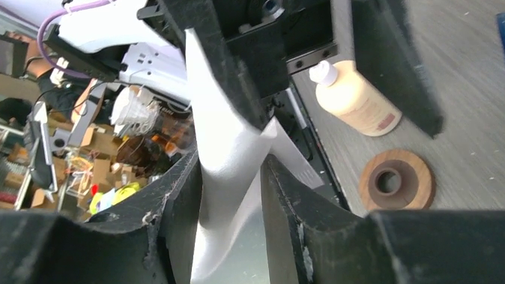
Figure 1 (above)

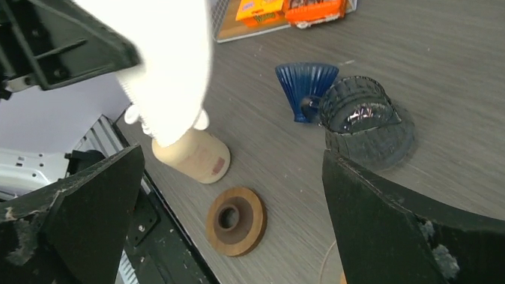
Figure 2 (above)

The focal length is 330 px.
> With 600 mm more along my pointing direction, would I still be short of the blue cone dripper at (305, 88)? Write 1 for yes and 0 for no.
0
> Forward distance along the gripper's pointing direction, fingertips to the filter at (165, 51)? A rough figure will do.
To be level with the filter at (165, 51), the gripper must still advance 69 mm.
